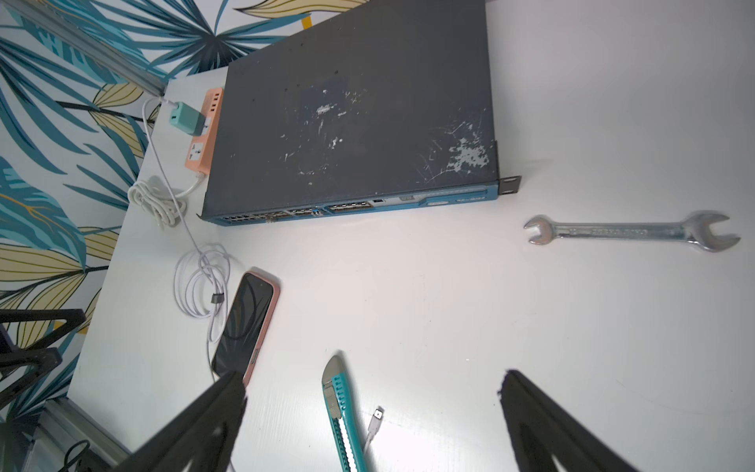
Distance the end effector must still advance to draw even with the wrench at (651, 233)? [cm] Format: JSON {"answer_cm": 15.3}
Distance the end effector must still advance to draw even with the teal utility knife at (336, 394)? [cm] Format: JSON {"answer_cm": 13.7}
Distance the end effector must still advance to draw even with the phone at (250, 313)? [cm] Format: JSON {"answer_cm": 23.7}
With depth held fixed, what translation aligns the gripper with the teal utility knife at (336, 394)? [cm] Format: JSON Count right and down as positive. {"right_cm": -4.3, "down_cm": 21.0}
